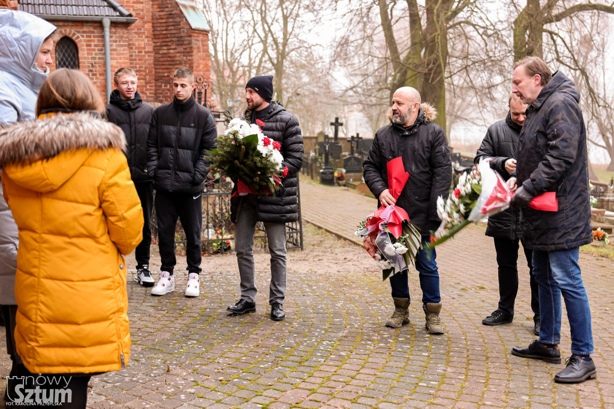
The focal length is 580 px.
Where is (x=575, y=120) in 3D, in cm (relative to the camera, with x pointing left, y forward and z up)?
(-193, 417, 60)

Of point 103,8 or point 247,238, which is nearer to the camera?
point 247,238

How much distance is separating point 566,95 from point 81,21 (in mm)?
11713

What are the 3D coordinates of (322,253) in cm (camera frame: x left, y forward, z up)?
(-25, 959, -81)

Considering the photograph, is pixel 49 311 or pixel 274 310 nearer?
pixel 49 311

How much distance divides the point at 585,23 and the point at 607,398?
1400cm

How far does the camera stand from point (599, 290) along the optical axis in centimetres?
722

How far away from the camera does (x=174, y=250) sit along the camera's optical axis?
6391mm

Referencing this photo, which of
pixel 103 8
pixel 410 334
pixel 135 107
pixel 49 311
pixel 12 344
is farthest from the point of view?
pixel 103 8

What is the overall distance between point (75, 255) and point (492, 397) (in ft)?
9.20

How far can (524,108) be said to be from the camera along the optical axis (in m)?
5.20

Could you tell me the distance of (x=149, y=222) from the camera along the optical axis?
268 inches

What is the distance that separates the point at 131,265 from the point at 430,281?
4744 millimetres

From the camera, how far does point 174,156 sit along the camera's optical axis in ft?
19.8

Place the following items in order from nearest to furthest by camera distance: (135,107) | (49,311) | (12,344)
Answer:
(49,311) → (12,344) → (135,107)

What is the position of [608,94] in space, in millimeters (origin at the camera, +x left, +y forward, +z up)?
(-19599, 37656, 7143)

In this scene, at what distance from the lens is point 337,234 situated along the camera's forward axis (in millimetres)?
11258

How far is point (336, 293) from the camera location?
6789 mm

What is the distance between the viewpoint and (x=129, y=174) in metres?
3.02

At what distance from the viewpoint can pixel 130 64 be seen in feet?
45.6

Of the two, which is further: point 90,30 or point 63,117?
point 90,30

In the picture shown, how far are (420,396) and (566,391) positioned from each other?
3.40ft

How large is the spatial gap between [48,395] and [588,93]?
15.5m
